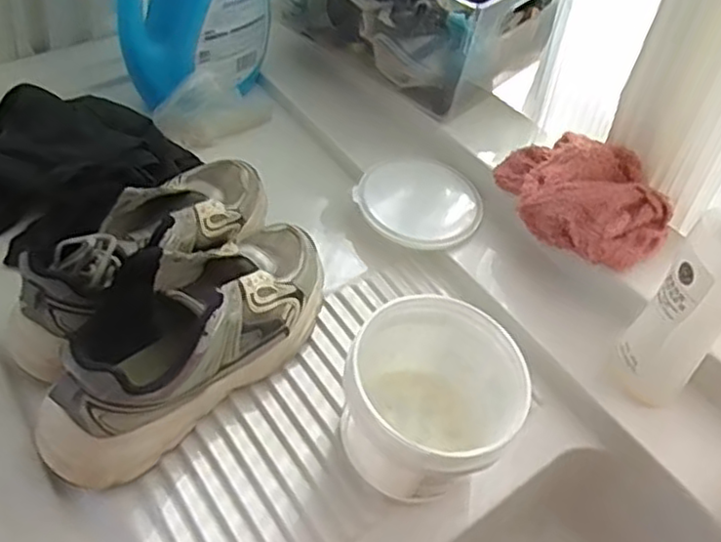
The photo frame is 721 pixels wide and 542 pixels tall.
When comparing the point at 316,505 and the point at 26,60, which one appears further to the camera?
the point at 26,60

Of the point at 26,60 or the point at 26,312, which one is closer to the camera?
the point at 26,312

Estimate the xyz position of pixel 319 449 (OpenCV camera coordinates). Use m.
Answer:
(-0.031, 0.135, 0.537)

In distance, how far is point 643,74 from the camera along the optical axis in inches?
23.56

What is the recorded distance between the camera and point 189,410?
1.646ft

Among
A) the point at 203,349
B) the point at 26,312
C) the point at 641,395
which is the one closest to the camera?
the point at 203,349

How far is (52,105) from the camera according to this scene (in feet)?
2.159

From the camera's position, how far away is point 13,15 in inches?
30.23

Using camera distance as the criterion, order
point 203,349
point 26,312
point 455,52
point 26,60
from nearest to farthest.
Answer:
point 203,349
point 26,312
point 455,52
point 26,60

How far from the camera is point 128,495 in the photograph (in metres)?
0.493

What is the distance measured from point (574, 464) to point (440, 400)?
123 millimetres

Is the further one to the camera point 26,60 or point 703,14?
point 26,60

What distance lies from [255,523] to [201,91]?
0.438m

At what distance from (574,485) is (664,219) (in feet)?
0.818

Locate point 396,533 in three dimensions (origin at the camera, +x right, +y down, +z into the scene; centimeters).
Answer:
(2.6, 18.6, 50.5)

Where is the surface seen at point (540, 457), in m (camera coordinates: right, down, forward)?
(0.143, 0.148, 0.562)

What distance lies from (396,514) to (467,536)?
56mm

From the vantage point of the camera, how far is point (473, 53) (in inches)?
26.72

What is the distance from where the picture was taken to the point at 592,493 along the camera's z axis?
0.606 metres

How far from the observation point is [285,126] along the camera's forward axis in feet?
2.638

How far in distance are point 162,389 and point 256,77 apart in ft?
1.511

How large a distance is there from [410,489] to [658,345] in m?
0.220

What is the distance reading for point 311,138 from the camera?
2.711 ft
